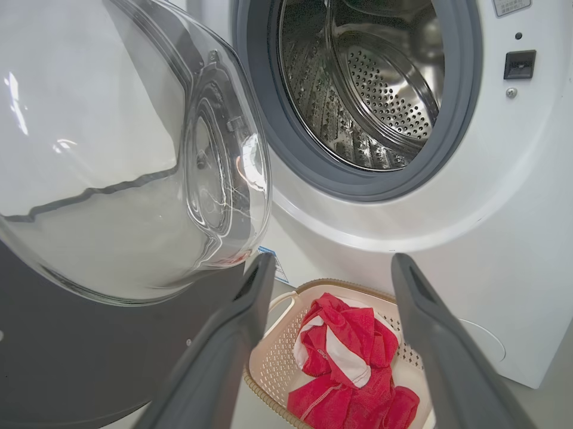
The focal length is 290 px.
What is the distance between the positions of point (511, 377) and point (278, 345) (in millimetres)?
366

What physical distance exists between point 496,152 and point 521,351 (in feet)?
0.946

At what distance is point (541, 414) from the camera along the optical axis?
1.204 feet

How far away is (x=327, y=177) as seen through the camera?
0.454 meters

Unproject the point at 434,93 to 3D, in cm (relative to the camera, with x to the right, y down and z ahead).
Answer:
(31.2, -25.7, 58.2)

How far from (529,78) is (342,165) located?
287mm

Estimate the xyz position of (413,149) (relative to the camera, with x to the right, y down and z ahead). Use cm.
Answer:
(29.1, -15.1, 64.3)

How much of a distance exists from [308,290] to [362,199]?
21.3 cm

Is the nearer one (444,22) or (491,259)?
(444,22)

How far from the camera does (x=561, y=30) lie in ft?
0.604

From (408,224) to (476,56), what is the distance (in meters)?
0.217

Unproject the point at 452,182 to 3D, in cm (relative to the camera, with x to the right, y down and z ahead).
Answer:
(19.0, -3.7, 31.5)

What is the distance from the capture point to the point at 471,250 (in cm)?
32.4

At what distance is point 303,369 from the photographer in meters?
0.466

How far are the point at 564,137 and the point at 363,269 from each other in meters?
0.331

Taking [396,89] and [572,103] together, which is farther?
[396,89]

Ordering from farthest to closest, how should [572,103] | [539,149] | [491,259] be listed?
[491,259], [539,149], [572,103]

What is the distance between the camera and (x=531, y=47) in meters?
0.206

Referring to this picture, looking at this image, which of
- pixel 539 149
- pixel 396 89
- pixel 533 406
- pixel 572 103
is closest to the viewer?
pixel 572 103

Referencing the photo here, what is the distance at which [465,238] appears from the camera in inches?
12.65

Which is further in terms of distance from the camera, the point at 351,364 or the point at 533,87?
the point at 351,364

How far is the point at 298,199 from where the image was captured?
52.1cm

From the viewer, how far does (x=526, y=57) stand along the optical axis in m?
0.211
